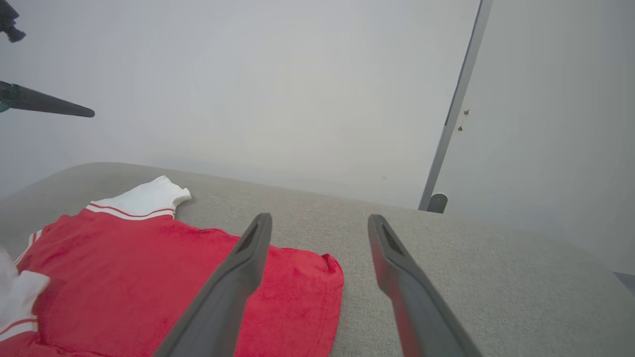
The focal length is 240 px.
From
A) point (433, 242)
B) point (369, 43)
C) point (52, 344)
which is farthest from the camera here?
point (369, 43)

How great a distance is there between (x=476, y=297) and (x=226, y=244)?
0.309 meters

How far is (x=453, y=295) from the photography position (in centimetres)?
27.4

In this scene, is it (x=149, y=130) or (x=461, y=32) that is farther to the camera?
(x=149, y=130)

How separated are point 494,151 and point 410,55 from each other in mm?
320

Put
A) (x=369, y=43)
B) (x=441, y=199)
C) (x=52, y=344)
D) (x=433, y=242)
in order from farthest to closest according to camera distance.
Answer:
1. (x=441, y=199)
2. (x=369, y=43)
3. (x=433, y=242)
4. (x=52, y=344)

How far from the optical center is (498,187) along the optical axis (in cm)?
62.8

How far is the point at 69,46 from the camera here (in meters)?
0.635

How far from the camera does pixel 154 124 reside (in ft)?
2.328

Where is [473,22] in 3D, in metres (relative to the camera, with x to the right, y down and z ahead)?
(0.277, -0.313, 0.422)

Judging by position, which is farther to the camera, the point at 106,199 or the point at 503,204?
the point at 503,204

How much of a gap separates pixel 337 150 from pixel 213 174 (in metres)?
0.402

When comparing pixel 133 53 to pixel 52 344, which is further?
pixel 133 53

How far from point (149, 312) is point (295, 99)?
495mm

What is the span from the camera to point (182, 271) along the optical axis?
0.942 feet

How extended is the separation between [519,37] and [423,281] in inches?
24.88

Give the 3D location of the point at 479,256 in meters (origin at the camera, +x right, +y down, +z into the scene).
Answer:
(0.223, 0.081, 0.331)

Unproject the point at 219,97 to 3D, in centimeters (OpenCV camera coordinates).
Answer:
(-25.2, -25.5, 61.7)

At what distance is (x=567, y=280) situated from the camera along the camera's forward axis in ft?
0.980

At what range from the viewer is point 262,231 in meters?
0.093

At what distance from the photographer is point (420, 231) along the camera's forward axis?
14.52 inches

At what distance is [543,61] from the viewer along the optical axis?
1.546 ft

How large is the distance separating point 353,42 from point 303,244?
41.4 cm
